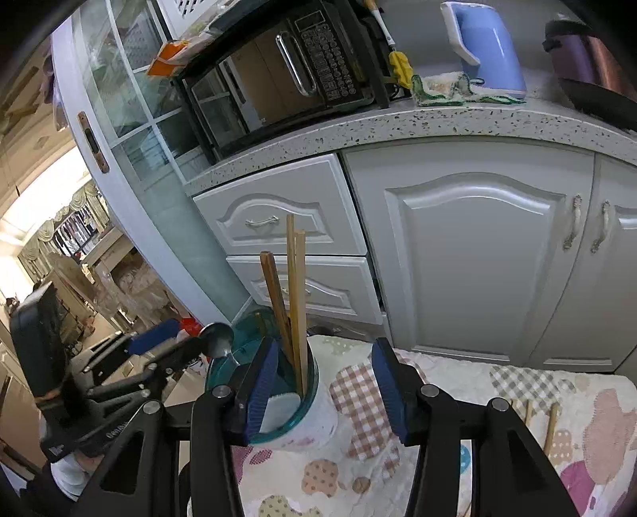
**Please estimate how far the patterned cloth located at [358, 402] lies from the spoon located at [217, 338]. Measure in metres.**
0.182

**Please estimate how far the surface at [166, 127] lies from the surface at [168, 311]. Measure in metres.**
1.202

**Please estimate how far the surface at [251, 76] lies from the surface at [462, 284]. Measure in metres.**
0.914

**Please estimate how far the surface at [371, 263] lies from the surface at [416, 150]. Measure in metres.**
0.268

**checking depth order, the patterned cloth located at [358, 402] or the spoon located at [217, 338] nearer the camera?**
spoon

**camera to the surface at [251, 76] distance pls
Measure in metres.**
0.607

